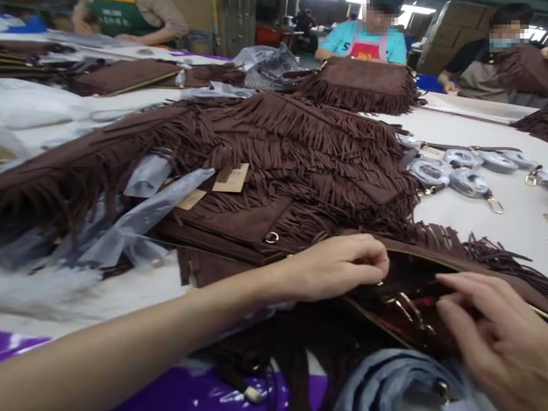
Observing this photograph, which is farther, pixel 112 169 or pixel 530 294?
pixel 112 169

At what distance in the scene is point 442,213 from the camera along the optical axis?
1.539ft

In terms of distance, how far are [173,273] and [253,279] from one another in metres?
0.175

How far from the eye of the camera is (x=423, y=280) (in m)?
0.330

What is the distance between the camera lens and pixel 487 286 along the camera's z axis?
22.2cm

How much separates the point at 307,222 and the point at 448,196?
1.080ft

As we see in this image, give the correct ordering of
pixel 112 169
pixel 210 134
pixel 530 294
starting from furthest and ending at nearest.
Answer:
pixel 210 134 > pixel 112 169 > pixel 530 294

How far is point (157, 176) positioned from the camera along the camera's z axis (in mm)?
387

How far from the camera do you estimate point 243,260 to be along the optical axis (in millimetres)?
375

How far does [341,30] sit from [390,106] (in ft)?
3.321

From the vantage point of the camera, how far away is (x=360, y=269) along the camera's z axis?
259 millimetres

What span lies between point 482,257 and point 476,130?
76.6cm

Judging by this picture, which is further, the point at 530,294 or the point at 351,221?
the point at 351,221

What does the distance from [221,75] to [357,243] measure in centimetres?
105.8

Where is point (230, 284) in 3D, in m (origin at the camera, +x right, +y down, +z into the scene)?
(-0.030, 0.079, 0.247)

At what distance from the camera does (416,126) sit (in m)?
0.793

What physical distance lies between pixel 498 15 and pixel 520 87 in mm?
662

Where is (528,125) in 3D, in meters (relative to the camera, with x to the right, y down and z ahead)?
(1.035, -0.416, 0.884)

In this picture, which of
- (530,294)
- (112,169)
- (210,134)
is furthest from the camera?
(210,134)

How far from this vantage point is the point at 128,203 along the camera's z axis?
40.9 centimetres

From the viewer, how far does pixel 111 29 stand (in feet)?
5.007

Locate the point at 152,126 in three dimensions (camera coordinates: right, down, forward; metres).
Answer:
(-0.185, -0.166, 0.458)

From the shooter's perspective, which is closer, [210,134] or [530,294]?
[530,294]
